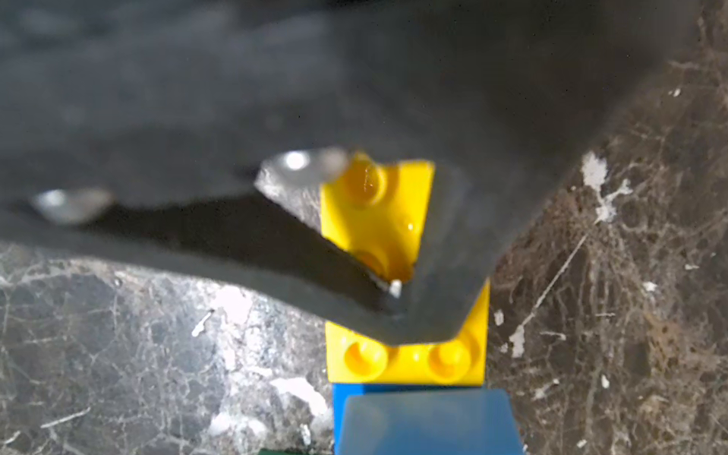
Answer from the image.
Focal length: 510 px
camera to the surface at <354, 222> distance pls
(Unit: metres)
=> 0.094 m
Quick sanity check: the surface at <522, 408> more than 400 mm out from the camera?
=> no
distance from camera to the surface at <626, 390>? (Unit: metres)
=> 0.162 m
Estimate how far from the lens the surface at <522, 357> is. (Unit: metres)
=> 0.162 m
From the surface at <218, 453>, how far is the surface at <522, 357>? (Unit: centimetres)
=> 10.9 cm
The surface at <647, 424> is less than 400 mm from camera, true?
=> yes
